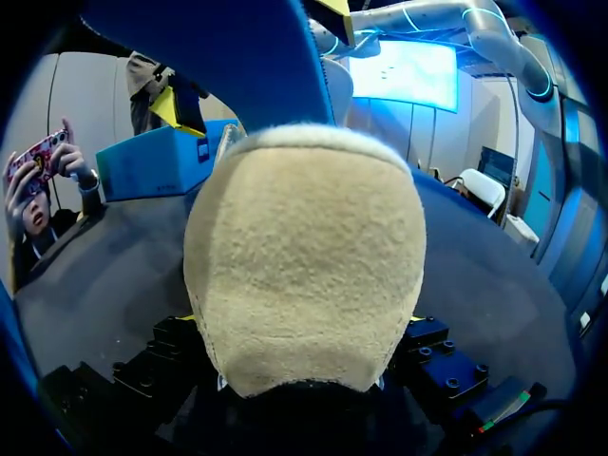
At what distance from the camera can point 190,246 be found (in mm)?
49

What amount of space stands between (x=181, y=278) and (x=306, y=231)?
165 mm

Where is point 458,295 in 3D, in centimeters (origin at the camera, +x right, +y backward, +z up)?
(14.7, -14.0, -6.0)

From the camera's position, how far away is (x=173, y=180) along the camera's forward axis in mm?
322

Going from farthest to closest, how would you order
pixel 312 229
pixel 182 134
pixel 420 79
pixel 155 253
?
1. pixel 420 79
2. pixel 182 134
3. pixel 155 253
4. pixel 312 229

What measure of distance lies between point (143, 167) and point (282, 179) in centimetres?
43.3

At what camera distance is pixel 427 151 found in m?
1.775

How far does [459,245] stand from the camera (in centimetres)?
21.1

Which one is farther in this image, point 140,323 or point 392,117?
point 392,117

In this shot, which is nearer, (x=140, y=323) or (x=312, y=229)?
(x=312, y=229)

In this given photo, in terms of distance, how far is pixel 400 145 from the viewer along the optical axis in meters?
1.842

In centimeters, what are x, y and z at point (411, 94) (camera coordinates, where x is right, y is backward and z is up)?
(95.3, -124.9, 120.3)

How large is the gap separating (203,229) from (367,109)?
2229 mm

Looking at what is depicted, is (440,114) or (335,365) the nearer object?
(335,365)

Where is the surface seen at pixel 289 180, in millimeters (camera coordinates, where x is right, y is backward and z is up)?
(-3, -42, 11)

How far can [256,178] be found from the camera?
0.140 feet

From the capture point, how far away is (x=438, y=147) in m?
1.720

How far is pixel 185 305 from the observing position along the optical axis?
13.3 centimetres

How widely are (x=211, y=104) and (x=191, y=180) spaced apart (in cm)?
250.7

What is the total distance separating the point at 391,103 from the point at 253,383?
231.1 centimetres

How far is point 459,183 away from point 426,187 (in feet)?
3.029

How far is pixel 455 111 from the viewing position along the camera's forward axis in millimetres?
1062

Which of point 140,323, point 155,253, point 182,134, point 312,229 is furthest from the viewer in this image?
point 182,134
